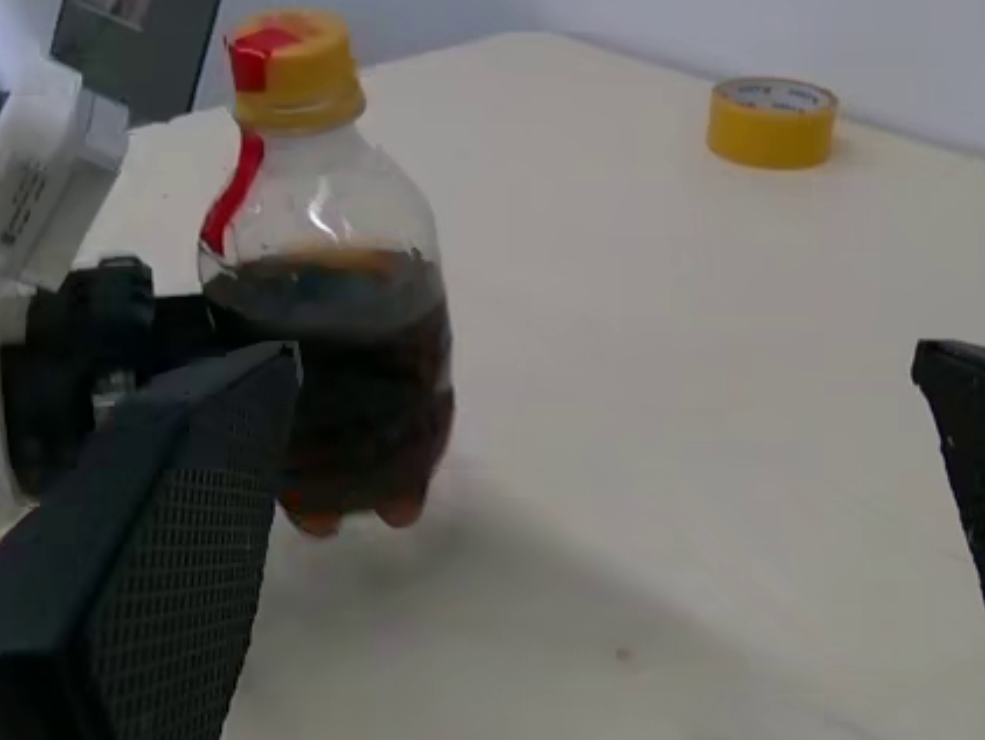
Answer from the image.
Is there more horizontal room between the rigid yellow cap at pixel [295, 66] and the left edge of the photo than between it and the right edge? no
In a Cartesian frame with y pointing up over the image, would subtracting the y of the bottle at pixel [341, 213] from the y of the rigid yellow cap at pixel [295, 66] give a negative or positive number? positive
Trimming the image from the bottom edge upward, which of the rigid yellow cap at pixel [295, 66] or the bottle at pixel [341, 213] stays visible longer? the rigid yellow cap
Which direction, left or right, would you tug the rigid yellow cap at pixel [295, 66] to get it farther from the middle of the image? left
